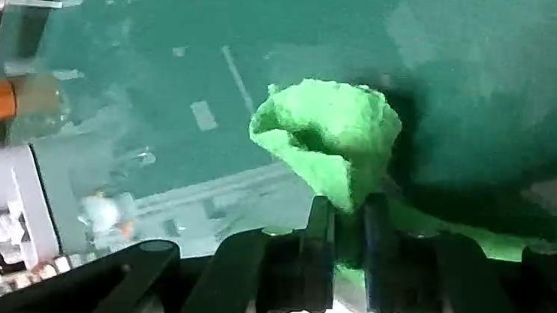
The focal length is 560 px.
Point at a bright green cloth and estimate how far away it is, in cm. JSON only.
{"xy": [334, 135], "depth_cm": 14.5}
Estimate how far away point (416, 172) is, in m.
0.187
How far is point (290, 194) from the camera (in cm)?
23.3
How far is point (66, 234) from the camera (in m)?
0.481
